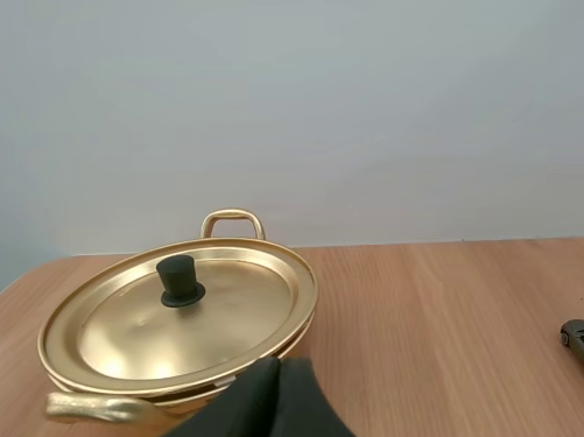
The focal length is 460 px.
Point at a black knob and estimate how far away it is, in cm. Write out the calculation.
Position in the image: (182, 282)
Endpoints: (177, 256), (184, 305)
Size in pixels = √((184 − 177)² + (305 − 256)²) = 49 px
True size ≈ 3.0 cm
Distance = focal length × true size / size in pixels = 460 × 3.0 / 49 = 28.2 cm
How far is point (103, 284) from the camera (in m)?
0.311
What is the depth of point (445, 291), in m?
0.414
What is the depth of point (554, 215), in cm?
48.1
